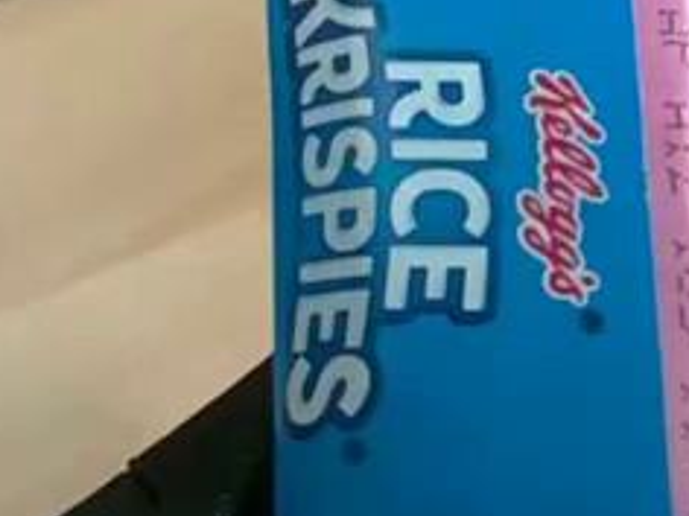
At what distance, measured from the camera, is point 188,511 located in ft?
0.221

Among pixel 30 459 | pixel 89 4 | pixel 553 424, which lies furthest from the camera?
pixel 89 4

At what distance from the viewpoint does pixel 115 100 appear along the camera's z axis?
0.922 feet

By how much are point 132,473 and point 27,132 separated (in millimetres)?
221

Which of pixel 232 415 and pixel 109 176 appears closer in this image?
pixel 232 415

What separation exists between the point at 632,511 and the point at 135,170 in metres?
0.222

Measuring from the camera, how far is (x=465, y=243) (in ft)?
0.227

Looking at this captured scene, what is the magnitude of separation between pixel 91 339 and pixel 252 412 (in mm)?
168

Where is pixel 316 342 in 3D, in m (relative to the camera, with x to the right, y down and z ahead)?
(-0.002, 0.006, 0.071)

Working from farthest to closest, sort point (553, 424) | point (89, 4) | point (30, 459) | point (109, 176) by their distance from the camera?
1. point (89, 4)
2. point (109, 176)
3. point (30, 459)
4. point (553, 424)

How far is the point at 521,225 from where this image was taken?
69 mm

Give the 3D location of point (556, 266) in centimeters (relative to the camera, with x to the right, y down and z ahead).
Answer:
(1.5, 0.1, 6.9)

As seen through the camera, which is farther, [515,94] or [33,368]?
[33,368]

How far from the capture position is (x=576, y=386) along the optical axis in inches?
2.65

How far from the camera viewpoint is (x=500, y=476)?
0.218ft

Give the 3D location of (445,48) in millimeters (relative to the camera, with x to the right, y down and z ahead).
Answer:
(8, -16, 72)

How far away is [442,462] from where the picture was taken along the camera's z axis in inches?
2.63

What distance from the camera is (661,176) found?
0.070 m

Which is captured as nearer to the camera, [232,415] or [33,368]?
[232,415]

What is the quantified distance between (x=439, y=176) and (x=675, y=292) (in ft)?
0.063

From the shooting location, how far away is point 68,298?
24.9 centimetres

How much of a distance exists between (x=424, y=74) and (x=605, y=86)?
0.014m

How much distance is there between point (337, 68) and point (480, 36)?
11mm
